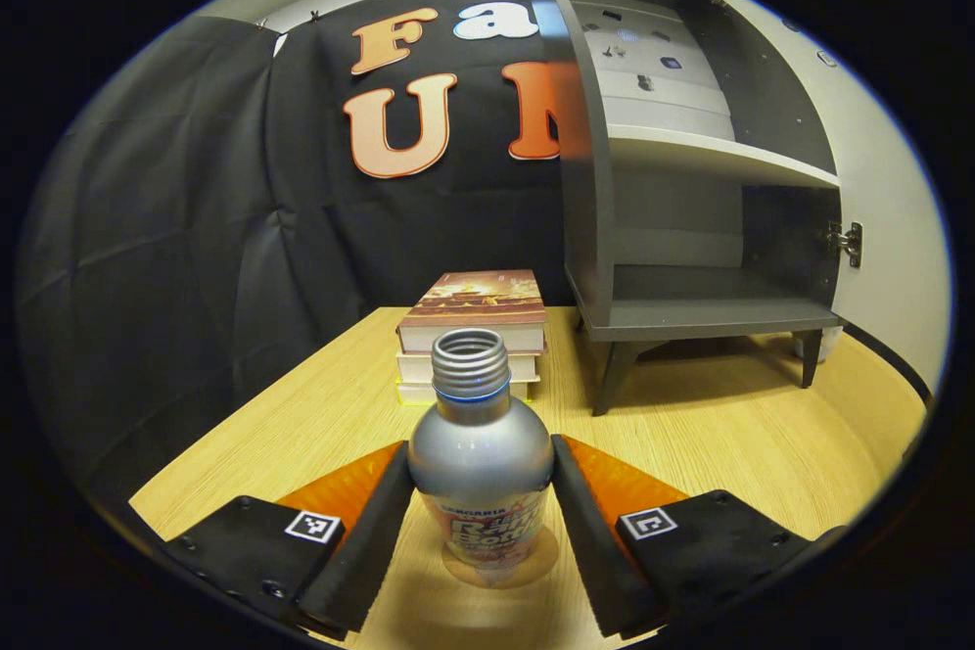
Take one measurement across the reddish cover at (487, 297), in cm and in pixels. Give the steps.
True size ≈ 17.2 cm
Opposite edges: (420, 299), (540, 296)
Apparent size = √((540 − 420)² + (299 − 296)²) = 120 px
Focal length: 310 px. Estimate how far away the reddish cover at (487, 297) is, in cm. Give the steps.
Depth = focal length × true size ÷ apparent size = 310 × 17.2 ÷ 120 = 44.4 cm
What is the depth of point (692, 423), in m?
0.279
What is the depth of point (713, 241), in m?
0.445
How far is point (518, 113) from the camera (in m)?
0.576
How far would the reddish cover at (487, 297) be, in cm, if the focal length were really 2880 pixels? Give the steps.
Depth = focal length × true size ÷ apparent size = 2880 × 17.2 ÷ 120 = 412.8 cm
